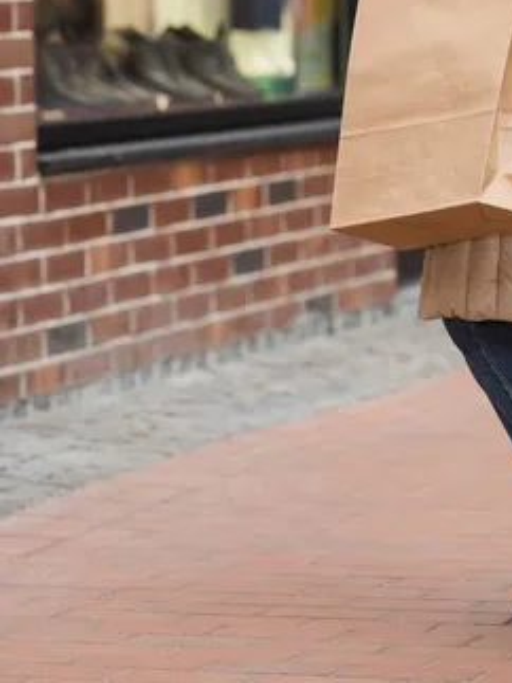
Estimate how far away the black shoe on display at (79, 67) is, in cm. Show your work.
Opposite edges: (40, 86), (132, 86)
Real size ≈ 25.0 cm
Size in pixels = 132 − 40 = 92 px
Focal length ≈ 4340 px
Distance from the camera = focal length × real size ÷ size in pixels = 4340 × 25.0 ÷ 92 = 1179.3 cm
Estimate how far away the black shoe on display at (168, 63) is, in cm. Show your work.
Opposite edges: (120, 31), (216, 101)
Real size ≈ 34.5 cm
Size in pixels = √((216 − 120)² + (101 − 31)²) = 119 px
Distance from the camera = focal length × real size ÷ size in pixels = 4340 × 34.5 ÷ 119 = 1258.2 cm
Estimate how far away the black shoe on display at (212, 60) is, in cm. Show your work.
Opposite edges: (163, 33), (260, 100)
Real size ≈ 35.2 cm
Size in pixels = √((260 − 163)² + (100 − 33)²) = 118 px
Distance from the camera = focal length × real size ÷ size in pixels = 4340 × 35.2 ÷ 118 = 1294.6 cm
